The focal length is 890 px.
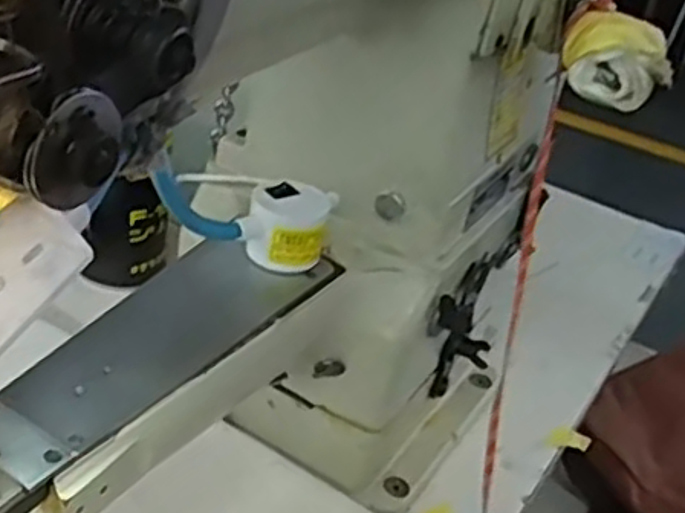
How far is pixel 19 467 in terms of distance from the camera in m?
0.29

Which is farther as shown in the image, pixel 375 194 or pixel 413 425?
pixel 413 425

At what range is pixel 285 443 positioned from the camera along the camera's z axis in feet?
1.66

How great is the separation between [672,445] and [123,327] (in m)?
0.58

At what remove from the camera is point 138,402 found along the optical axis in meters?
0.34

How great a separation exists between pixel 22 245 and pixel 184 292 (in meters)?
0.20

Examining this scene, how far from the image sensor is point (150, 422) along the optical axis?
334 mm

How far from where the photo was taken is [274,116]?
455 mm

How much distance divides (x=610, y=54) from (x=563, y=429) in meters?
0.30

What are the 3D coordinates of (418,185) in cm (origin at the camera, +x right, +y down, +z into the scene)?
(3.5, -3.3, 43.0)

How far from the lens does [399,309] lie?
44.5 cm

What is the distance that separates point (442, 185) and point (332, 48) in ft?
0.27

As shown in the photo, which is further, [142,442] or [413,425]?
[413,425]

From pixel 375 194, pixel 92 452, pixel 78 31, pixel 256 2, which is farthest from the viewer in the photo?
pixel 375 194

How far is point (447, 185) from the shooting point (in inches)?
17.04

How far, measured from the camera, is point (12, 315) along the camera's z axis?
0.19 metres

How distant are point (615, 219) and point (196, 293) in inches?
21.13

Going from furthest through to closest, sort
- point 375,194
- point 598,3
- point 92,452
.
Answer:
1. point 375,194
2. point 598,3
3. point 92,452

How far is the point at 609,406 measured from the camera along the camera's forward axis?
0.80m

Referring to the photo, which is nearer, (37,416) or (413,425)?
(37,416)

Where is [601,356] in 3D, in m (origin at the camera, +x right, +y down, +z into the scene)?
(0.190, 0.075, 0.679)

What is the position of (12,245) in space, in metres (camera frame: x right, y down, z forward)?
(-0.076, -0.003, 0.200)

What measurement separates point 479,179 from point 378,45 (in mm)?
93
